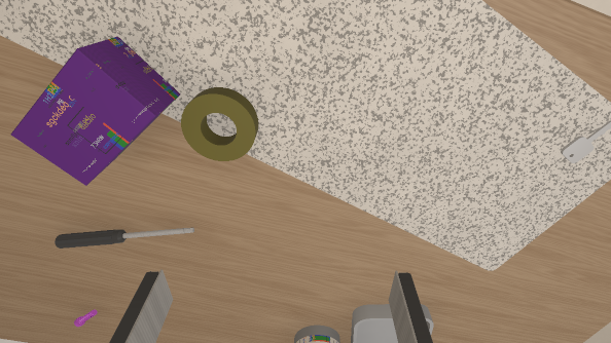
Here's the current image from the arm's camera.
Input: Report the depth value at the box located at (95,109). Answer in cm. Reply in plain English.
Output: From where the picture was taken, the box located at (95,109) is about 24.1cm away.
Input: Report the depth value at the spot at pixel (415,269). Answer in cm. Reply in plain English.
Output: From where the picture was taken, the spot at pixel (415,269) is about 40.6cm away.
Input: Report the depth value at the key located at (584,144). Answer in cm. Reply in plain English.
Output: From where the picture was taken, the key located at (584,144) is about 30.4cm away.
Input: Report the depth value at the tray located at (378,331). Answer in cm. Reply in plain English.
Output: From where the picture was taken, the tray located at (378,331) is about 47.2cm away.
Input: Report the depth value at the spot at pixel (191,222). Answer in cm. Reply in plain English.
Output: From where the picture was taken, the spot at pixel (191,222) is about 37.0cm away.
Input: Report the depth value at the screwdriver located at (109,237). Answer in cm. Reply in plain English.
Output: From where the picture was taken, the screwdriver located at (109,237) is about 36.4cm away.
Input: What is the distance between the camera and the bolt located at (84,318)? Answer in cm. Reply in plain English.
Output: From where the picture was taken, the bolt located at (84,318) is about 45.4cm away.
